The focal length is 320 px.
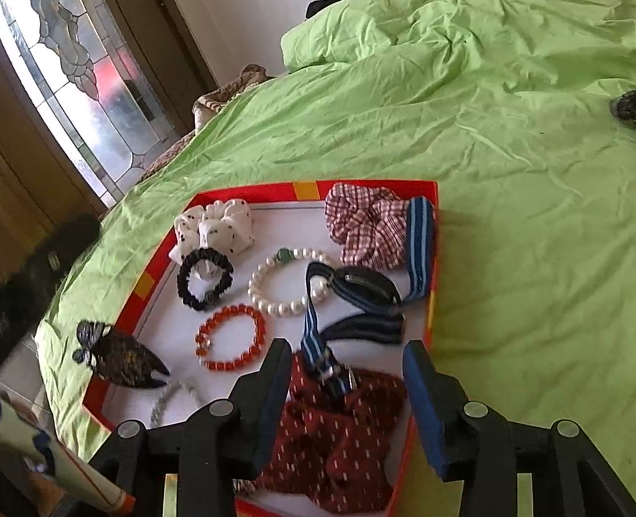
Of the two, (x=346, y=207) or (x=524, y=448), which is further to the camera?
(x=346, y=207)

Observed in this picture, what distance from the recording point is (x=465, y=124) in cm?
33.7

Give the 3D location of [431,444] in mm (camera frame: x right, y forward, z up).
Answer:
(28, 68, -48)

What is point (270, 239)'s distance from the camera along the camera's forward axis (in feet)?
0.97

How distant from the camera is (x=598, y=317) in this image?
14.9cm

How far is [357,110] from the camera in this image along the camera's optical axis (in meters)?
0.42

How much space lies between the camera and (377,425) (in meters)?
0.14

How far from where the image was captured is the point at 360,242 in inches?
8.98

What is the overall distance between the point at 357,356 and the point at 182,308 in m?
0.17

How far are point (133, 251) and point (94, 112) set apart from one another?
2.356 ft

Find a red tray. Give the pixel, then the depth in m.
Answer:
(398, 479), 0.120 m

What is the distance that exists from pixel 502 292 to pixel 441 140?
8.28 inches

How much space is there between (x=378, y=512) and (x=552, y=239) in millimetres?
225

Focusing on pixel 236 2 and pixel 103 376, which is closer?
pixel 103 376

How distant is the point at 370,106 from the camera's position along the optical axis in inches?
16.62

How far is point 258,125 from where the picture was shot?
1.568 feet

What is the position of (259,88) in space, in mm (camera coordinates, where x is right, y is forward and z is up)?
(-116, 543, 322)

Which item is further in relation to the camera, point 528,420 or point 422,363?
point 528,420
